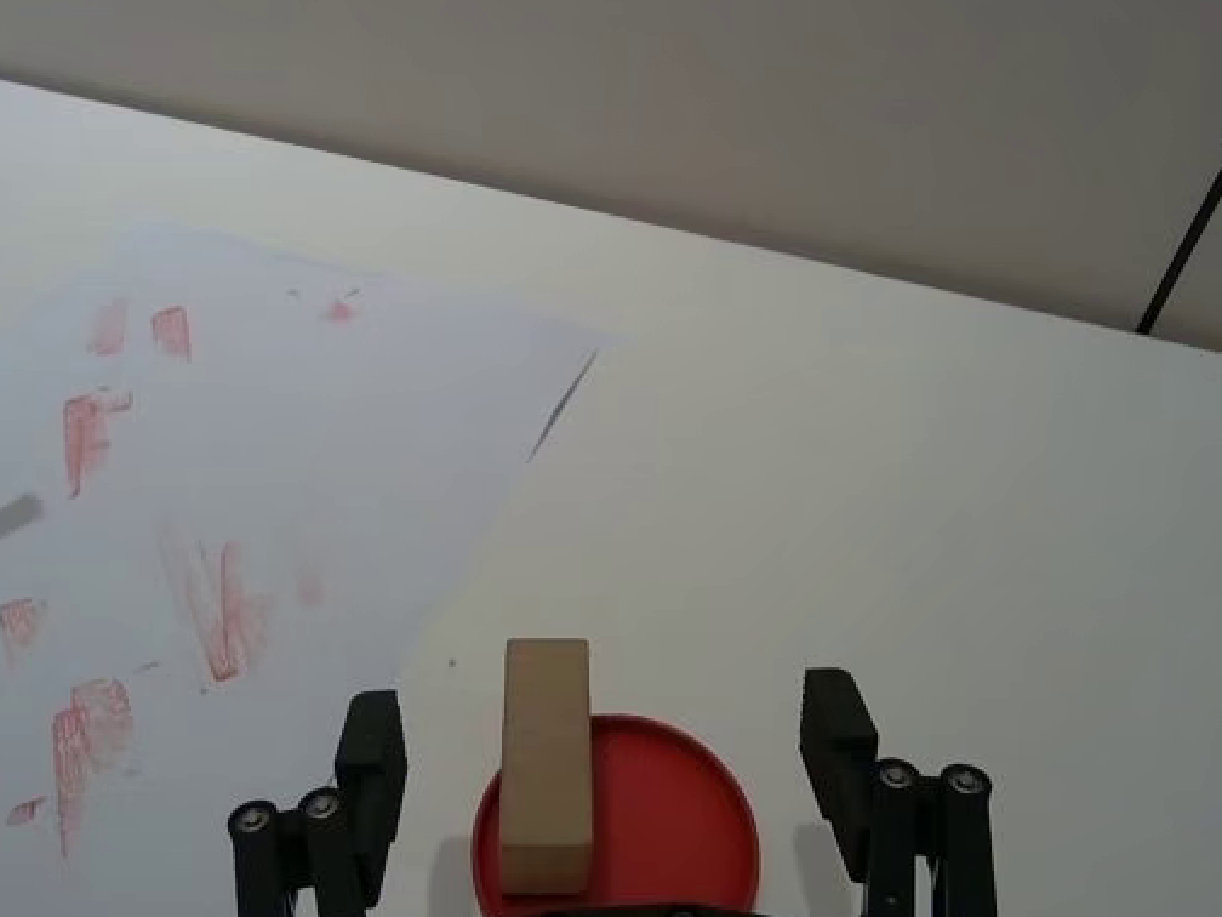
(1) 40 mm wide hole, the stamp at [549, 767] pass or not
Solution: Yes
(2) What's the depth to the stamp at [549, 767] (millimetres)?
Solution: 200 mm
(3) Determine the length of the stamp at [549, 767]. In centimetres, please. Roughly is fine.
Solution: 5 cm
